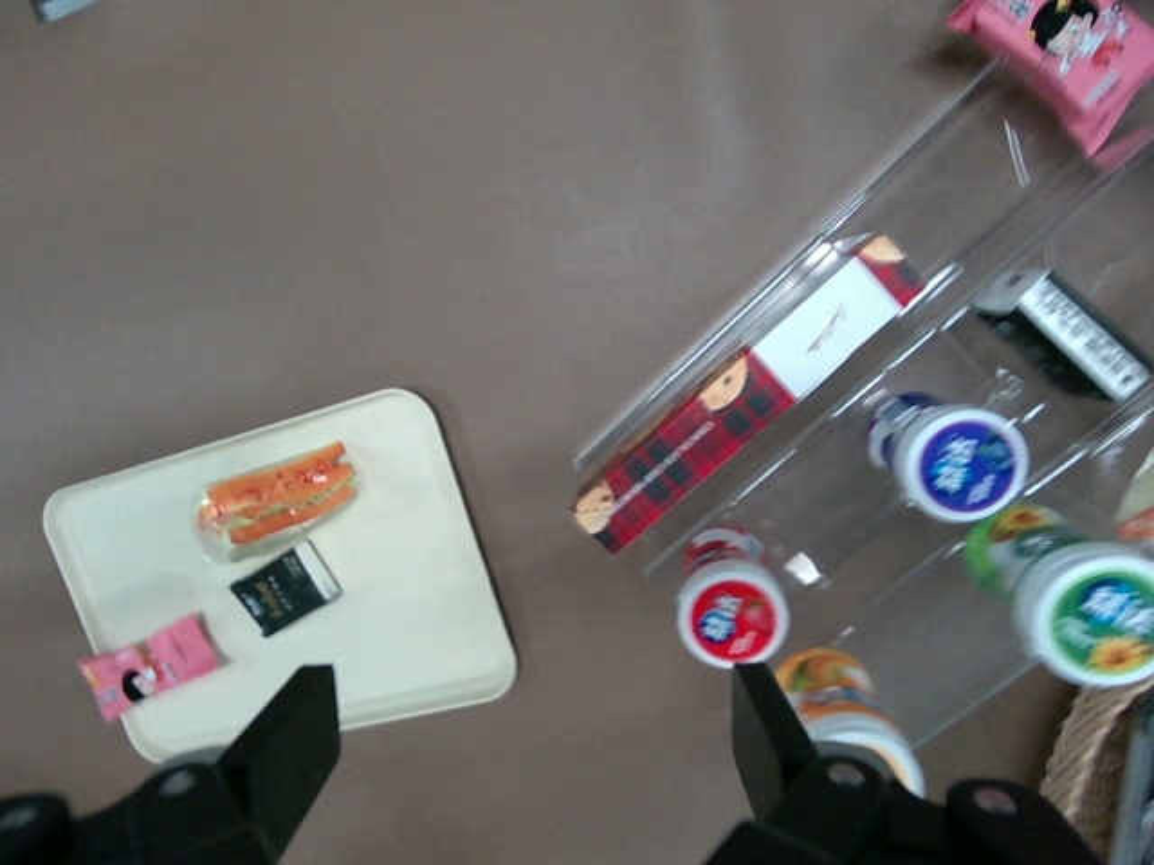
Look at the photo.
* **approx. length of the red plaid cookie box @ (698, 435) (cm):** 23.5
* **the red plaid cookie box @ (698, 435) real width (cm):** 4.3
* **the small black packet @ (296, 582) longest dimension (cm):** 7.1
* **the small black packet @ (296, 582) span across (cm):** 4.9
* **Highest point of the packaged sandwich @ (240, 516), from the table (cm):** 10.5
